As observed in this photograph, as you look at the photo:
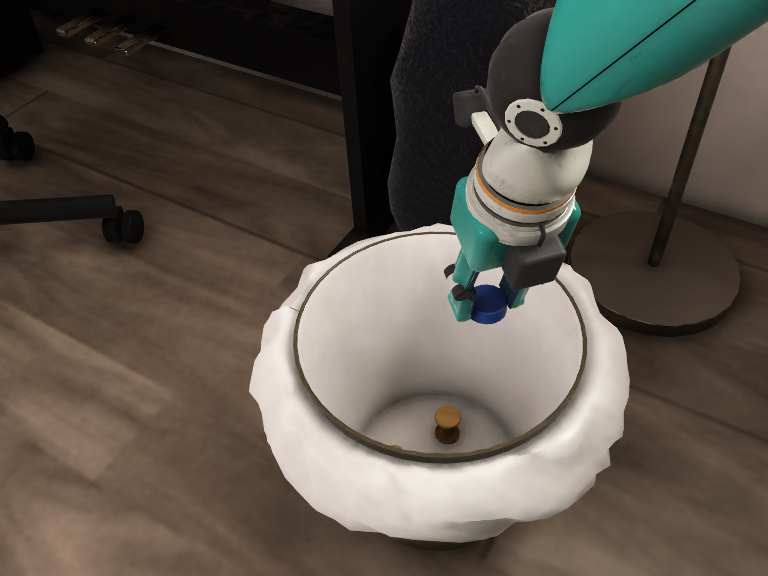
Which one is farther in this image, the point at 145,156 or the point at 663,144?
the point at 145,156

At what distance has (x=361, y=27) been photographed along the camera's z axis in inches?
35.12

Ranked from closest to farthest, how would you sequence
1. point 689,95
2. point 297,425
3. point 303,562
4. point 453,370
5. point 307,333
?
1. point 297,425
2. point 307,333
3. point 303,562
4. point 453,370
5. point 689,95

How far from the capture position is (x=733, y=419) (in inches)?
35.24

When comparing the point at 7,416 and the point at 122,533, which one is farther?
the point at 7,416

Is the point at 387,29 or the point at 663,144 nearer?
the point at 387,29

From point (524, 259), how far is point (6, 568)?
2.306ft

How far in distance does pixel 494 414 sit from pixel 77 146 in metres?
0.957

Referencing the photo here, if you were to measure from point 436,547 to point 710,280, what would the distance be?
556 millimetres

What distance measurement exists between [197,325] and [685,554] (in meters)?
0.692

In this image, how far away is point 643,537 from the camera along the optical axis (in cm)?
79.7

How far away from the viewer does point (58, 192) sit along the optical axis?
127.1cm

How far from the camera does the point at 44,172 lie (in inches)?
51.74

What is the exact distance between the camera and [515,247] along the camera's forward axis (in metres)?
0.454

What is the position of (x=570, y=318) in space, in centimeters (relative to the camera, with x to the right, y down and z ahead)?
(18.2, 3.0, 70.4)

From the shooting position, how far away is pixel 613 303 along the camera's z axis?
1002 mm

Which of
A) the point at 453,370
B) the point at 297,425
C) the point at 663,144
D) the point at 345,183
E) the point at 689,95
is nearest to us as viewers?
the point at 297,425

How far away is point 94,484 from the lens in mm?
871

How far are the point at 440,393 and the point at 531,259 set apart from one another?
50.8cm

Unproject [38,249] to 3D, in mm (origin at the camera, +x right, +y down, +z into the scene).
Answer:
(-561, -63, 1169)

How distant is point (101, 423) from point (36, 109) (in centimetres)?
83.1

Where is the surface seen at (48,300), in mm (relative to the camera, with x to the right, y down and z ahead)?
(-507, 19, 1089)

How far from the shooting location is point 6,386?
0.979 metres
